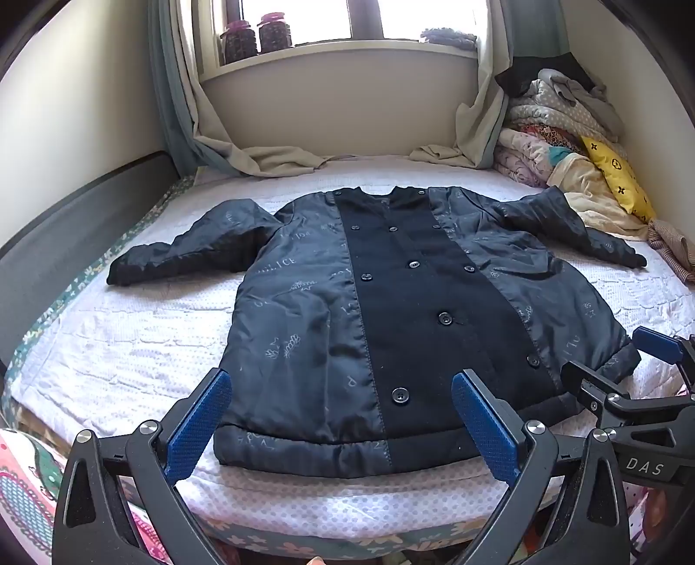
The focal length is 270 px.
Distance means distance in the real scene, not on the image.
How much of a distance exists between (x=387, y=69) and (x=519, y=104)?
0.53 m

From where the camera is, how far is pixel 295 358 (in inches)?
8.55

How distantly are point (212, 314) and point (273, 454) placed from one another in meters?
0.21

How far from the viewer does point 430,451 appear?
15.6 cm

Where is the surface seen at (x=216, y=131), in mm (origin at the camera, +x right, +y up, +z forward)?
(-464, 619, 794)

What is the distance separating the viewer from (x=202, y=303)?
0.34 meters

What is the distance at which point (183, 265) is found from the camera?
377mm

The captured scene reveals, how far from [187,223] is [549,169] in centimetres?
108.9

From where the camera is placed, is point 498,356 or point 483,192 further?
point 483,192

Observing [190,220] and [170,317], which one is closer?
[170,317]

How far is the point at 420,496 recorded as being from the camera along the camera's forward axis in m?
0.14

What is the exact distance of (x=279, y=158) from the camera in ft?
2.86

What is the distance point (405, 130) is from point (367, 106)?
188 mm

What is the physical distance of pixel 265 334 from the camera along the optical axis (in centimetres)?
23.6

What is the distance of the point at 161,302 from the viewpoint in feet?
1.15

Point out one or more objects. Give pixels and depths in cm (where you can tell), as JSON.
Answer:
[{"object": "dark bed rail", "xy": [65, 244]}, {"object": "dark navy padded coat", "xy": [391, 304], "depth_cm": 26.5}, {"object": "yellow pillow", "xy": [617, 178]}]

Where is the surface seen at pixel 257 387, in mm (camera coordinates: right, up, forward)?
(-64, -73, 195)

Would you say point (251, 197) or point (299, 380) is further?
point (251, 197)
